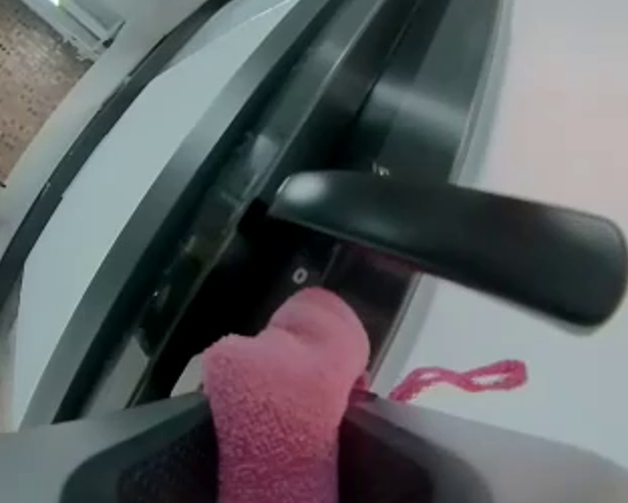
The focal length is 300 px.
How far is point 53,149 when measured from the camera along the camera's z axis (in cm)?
168.9

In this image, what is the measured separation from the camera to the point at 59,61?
7.260ft

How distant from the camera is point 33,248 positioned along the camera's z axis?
3.770 ft

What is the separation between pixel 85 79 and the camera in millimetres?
1745

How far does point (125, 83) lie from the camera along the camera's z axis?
52.48 inches

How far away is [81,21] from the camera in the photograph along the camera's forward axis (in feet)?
6.691

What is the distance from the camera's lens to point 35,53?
200.1 centimetres

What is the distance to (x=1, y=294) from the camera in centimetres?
108.9
